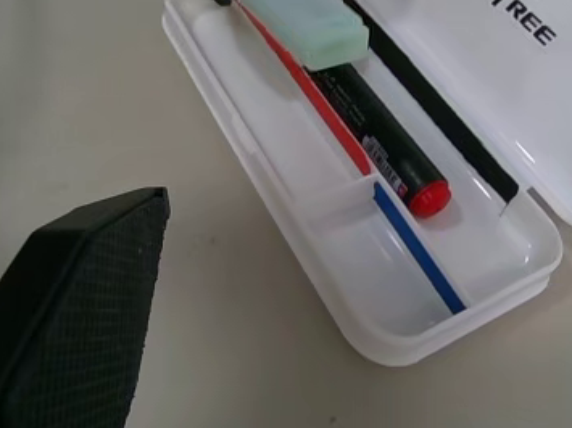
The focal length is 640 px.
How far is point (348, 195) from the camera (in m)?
0.24
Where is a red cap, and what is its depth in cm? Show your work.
Position in the image: (431, 201)
Endpoints: (411, 213), (449, 188)
Apparent span = √((449 - 411)² + (213 - 188)²) = 45 px
Real span ≈ 1.7 cm
Depth = focal length · real span / apparent span = 640 · 1.7 / 45 = 24.2 cm
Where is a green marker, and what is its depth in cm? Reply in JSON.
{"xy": [298, 8], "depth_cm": 21.7}
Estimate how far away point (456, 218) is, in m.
0.25
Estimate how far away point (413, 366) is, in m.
0.21
